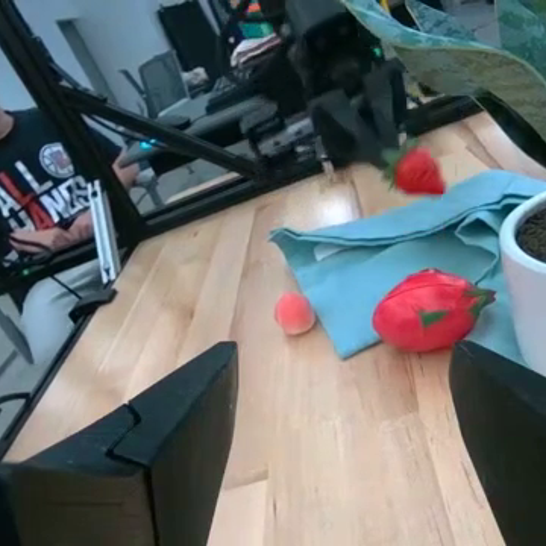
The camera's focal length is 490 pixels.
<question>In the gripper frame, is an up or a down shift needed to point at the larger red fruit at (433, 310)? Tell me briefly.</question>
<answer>Move down.</answer>
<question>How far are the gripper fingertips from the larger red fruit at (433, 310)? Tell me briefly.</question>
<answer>The gap is 7.7 in.</answer>
